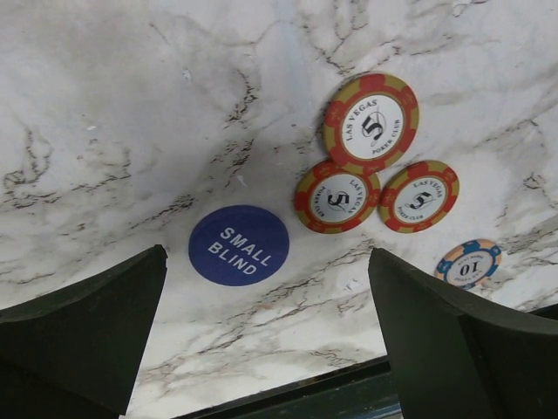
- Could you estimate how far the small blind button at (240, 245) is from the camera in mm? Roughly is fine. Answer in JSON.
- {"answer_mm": 161}
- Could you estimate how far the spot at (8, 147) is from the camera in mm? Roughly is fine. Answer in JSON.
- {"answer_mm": 121}
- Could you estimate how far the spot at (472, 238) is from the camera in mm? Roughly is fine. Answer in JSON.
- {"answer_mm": 190}
